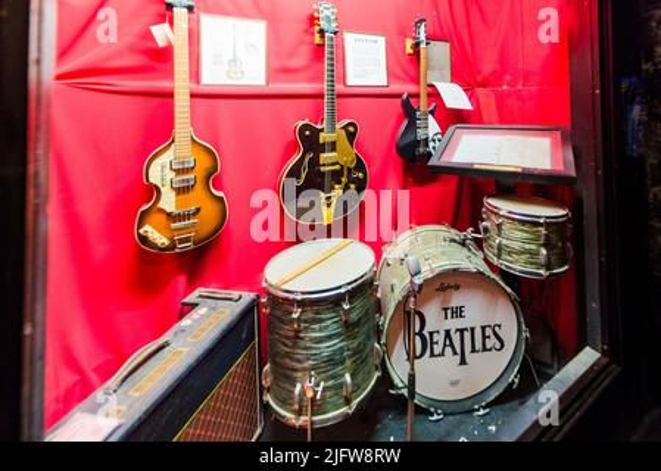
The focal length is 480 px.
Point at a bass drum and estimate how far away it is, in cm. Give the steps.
Location: (449, 321)
Edge pixels: (420, 227), (477, 406)
Apparent size = √((477 − 420)² + (406 − 227)²) = 188 px
Physical size ≈ 72.2 cm
Depth = focal length × physical size / apparent size = 480 × 72.2 / 188 = 184.3 cm
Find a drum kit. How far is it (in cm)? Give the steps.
Location: (407, 315)
Edge pixels: (262, 374), (568, 250)
Apparent size = √((568 − 262)² + (374 − 250)²) = 330 px
Physical size ≈ 121.8 cm
Depth = focal length × physical size / apparent size = 480 × 121.8 / 330 = 177.2 cm
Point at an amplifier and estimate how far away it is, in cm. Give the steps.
Location: (183, 381)
Edge pixels: (49, 440), (256, 337)
Apparent size = √((256 − 49)² + (440 − 337)²) = 231 px
Physical size ≈ 69.3 cm
Depth = focal length × physical size / apparent size = 480 × 69.3 / 231 = 144.0 cm
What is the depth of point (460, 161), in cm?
194.5
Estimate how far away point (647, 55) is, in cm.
165.5
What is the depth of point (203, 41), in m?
1.795
